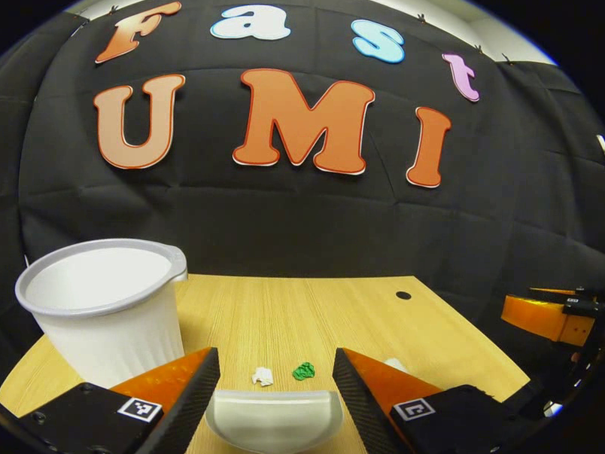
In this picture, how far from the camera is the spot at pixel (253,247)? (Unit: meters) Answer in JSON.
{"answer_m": 0.726}
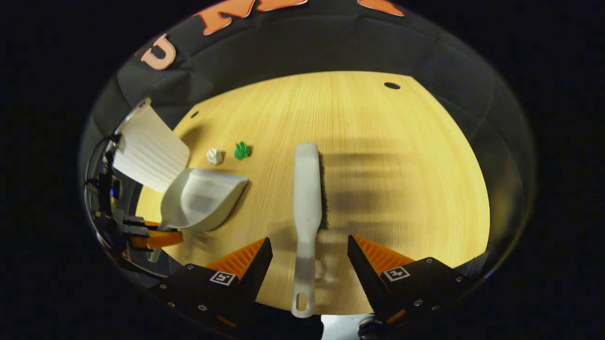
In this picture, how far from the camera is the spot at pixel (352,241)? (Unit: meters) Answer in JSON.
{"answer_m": 0.128}
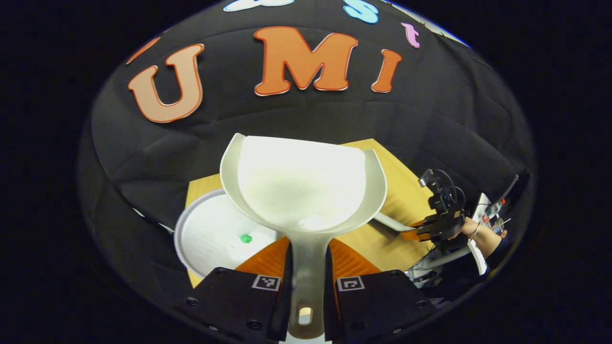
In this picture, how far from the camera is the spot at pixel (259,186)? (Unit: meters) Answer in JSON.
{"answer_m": 0.162}
